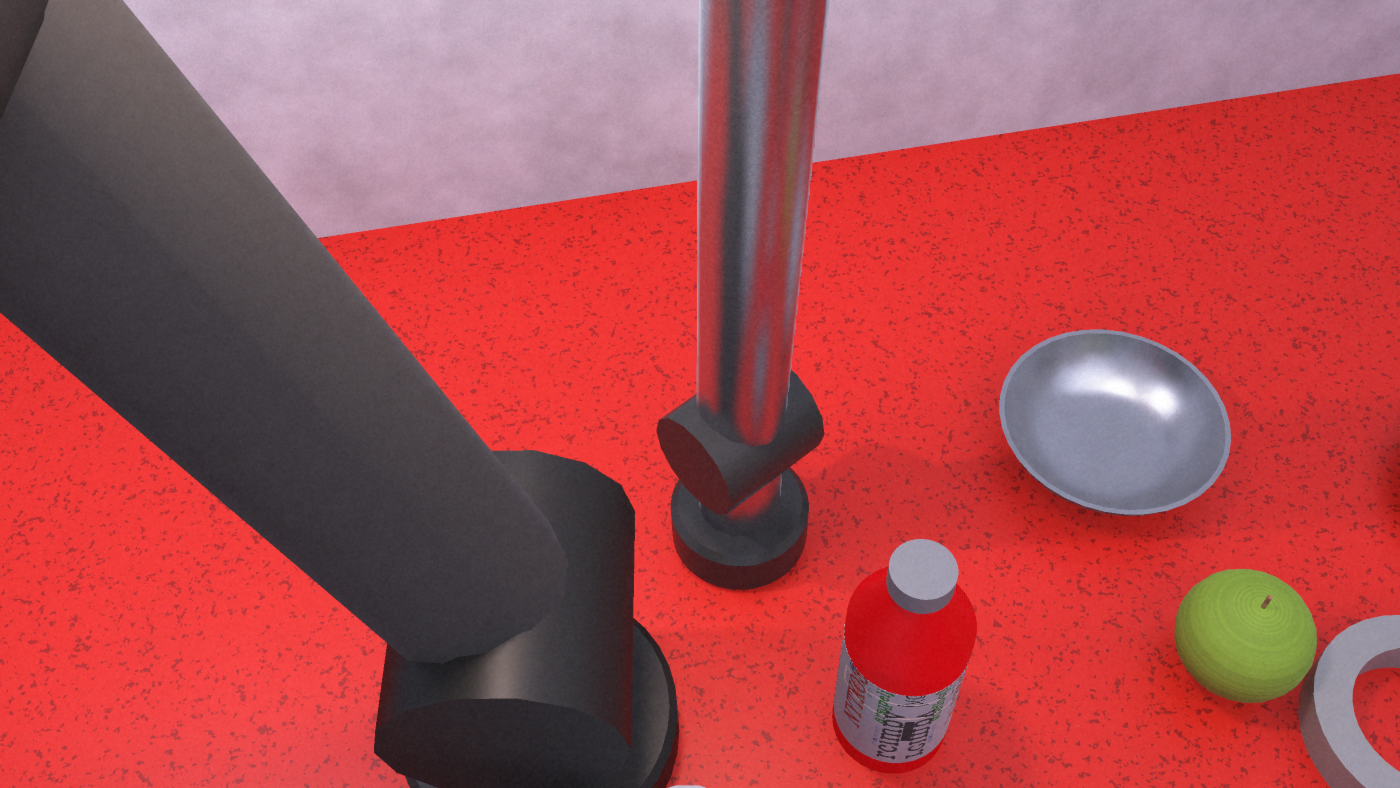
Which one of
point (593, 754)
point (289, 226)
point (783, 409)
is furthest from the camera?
point (783, 409)

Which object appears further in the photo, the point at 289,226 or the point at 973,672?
the point at 973,672

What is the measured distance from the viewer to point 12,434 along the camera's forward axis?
0.838m

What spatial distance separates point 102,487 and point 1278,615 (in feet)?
2.187

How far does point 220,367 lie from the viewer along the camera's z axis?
1.303ft

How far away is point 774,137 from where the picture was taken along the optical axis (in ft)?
1.635

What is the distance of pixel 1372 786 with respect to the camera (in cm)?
66.5

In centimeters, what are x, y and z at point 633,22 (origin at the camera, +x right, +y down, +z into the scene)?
(-4.1, -23.1, 83.9)

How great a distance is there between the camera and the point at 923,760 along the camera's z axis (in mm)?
694

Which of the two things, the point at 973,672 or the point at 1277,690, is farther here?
the point at 973,672

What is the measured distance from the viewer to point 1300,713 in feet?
2.328

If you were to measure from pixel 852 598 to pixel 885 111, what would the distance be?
430 mm

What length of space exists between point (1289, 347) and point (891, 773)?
0.391m

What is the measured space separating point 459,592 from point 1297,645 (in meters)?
0.425

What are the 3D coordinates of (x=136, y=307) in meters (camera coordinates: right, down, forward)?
(-0.155, -0.024, 0.371)

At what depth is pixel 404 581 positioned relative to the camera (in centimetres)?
49.5

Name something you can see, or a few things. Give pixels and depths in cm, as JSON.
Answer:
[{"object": "bottle", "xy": [903, 659], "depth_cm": 60.3}]

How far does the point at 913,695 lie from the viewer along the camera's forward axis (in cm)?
62.0
